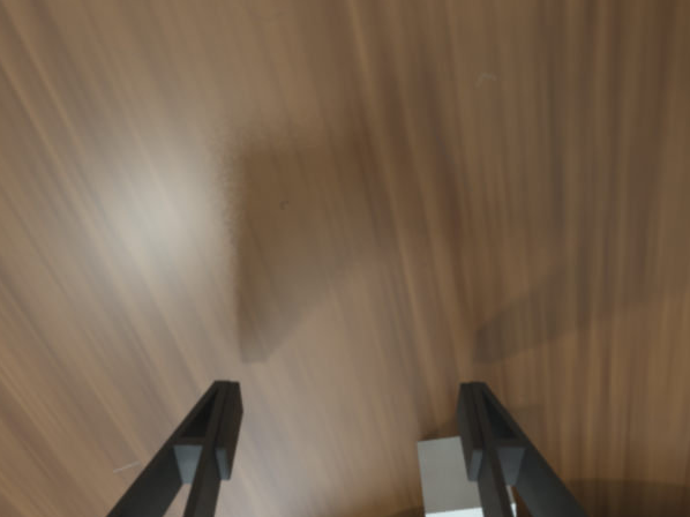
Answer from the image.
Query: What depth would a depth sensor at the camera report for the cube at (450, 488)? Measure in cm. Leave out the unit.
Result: 16.4
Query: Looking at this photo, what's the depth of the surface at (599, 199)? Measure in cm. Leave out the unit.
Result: 13.3
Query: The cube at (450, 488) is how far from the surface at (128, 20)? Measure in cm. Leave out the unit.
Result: 13.9
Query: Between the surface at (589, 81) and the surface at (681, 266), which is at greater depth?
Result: surface at (681, 266)
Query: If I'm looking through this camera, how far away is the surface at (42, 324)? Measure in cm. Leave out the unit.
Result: 15.4
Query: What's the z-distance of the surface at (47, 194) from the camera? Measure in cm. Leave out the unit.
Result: 13.3
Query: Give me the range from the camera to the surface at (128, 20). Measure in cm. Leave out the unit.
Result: 11.3
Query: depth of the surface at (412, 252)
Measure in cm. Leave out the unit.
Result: 14.1
